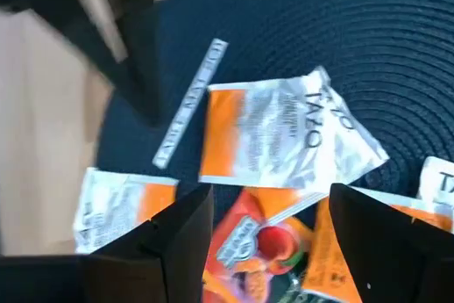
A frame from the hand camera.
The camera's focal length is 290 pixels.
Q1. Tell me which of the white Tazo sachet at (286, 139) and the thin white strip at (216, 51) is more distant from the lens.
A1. thin white strip

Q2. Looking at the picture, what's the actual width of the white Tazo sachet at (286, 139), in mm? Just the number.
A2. 65

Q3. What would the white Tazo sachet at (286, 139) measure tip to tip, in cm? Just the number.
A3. 10.0

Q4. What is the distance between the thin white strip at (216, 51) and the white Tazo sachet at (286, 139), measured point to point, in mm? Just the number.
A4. 82

